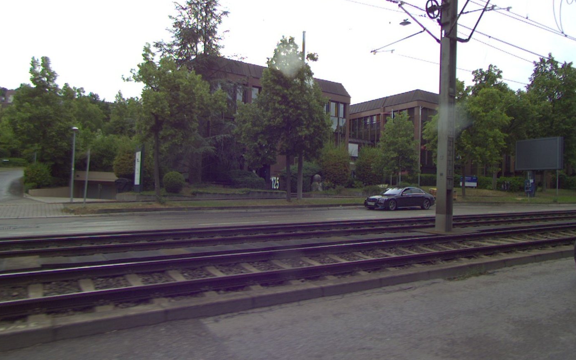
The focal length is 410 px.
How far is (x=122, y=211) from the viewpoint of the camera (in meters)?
19.1

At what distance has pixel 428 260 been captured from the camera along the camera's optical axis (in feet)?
25.1

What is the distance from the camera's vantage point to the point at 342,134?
147 feet

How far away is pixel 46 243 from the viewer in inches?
333

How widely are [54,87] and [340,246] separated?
32.1 metres

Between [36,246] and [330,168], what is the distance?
28613 mm

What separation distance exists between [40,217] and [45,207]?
9.70 ft

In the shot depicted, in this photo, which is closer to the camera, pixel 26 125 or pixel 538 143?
pixel 26 125

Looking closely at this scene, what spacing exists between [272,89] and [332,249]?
1754 centimetres

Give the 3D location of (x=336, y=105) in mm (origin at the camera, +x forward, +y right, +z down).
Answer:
(44129, 5066, -7673)

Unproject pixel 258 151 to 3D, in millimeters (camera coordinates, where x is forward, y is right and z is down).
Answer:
(24927, -1876, -1666)

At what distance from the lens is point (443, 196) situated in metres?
12.1

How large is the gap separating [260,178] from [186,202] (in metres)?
13.6

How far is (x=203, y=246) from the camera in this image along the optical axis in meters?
7.94

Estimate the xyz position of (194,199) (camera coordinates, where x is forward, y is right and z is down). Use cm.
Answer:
(2287, -533, 107)

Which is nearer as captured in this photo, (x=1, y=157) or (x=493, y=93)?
(x=493, y=93)

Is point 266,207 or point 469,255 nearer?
point 469,255

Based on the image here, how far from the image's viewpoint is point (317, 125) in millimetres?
24591

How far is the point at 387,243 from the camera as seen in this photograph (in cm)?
937

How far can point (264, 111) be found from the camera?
24834mm

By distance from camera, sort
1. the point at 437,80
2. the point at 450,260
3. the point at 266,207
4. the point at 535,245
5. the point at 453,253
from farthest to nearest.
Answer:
1. the point at 266,207
2. the point at 437,80
3. the point at 535,245
4. the point at 453,253
5. the point at 450,260

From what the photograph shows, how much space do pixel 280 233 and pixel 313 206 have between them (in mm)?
15587

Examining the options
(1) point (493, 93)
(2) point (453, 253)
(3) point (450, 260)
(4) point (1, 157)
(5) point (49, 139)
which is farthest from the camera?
(4) point (1, 157)
